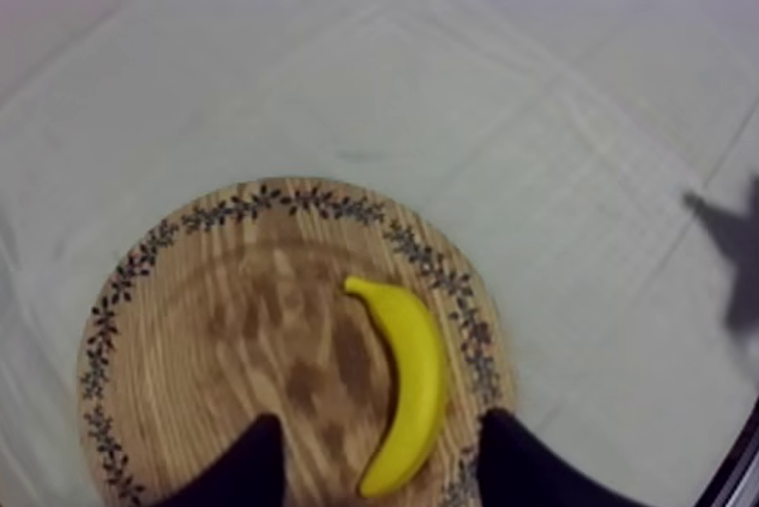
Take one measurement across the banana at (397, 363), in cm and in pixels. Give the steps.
True span ≈ 14.1 cm
Endpoints: (392, 285), (406, 482)
Apparent span = √((406 - 392)² + (482 - 285)²) = 197 px
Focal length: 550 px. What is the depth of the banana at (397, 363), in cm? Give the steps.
Depth = focal length × true span / apparent span = 550 × 14.1 / 197 = 39.4 cm
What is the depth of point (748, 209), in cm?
43.4
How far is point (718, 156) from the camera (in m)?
0.452
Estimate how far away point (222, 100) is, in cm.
48.1
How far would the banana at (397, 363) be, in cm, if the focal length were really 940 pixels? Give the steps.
Depth = focal length × true span / apparent span = 940 × 14.1 / 197 = 67.3 cm
